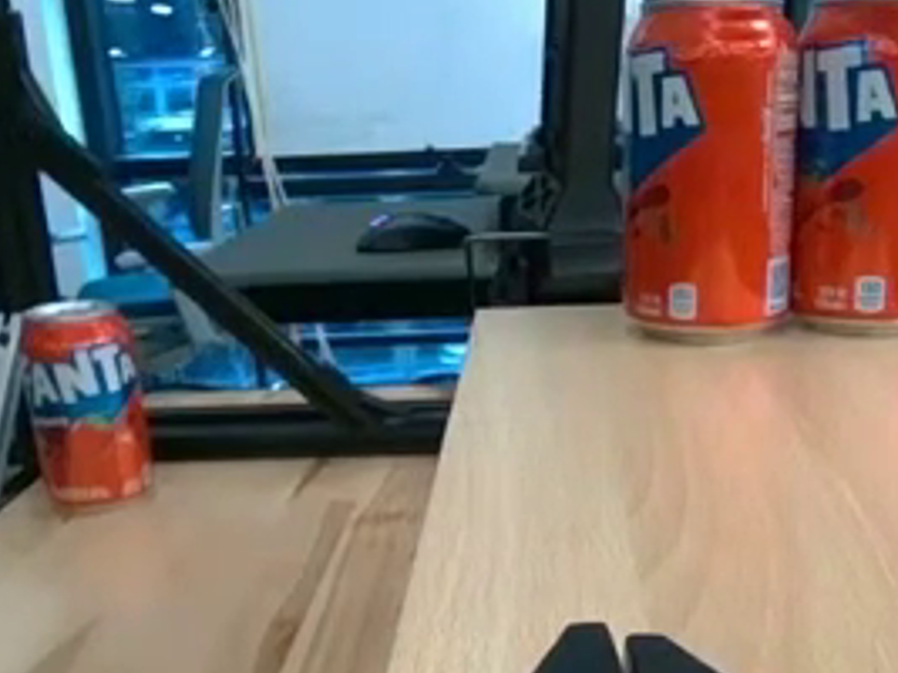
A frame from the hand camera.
1. Determine the physical width of the red canned beverage @ (82,381). No need to be exact.
0.07 m
2. Order the can @ (707,210) and the red canned beverage @ (82,381) by distance to the camera: which is closest?
the can
3. What's the spatial distance between the can @ (707,210) and the red canned beverage @ (82,381)? No need to be exact.
0.44 m
